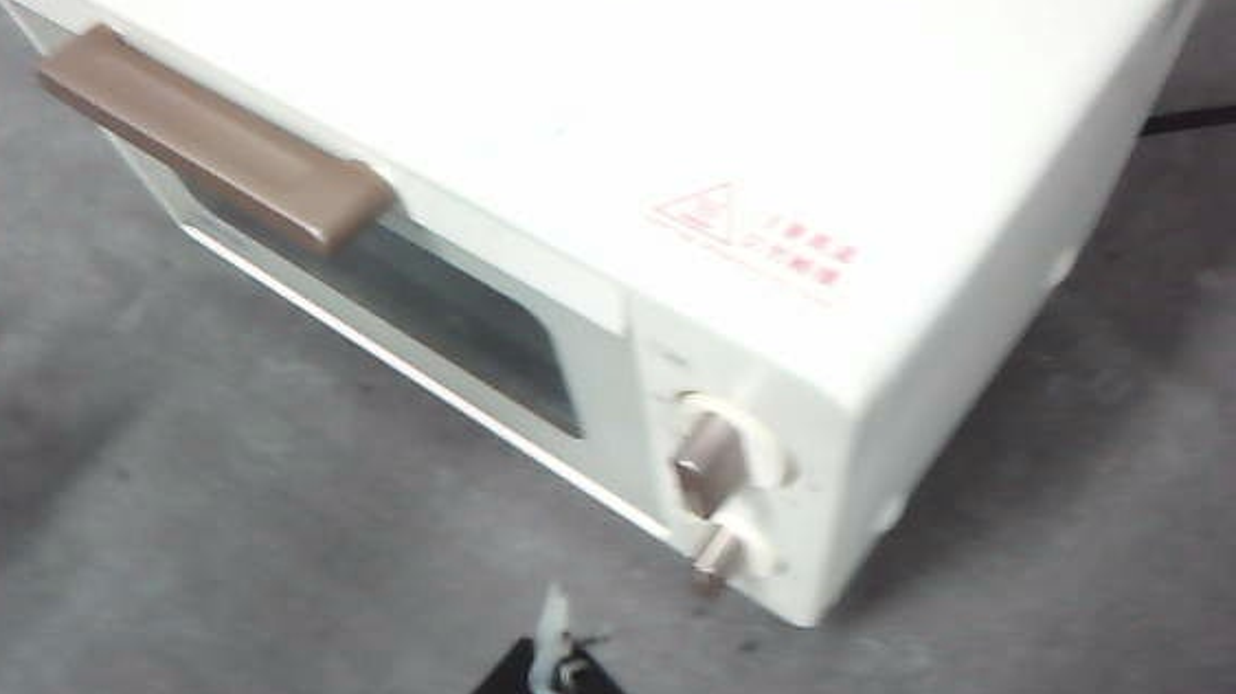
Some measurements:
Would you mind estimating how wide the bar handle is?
0.026m
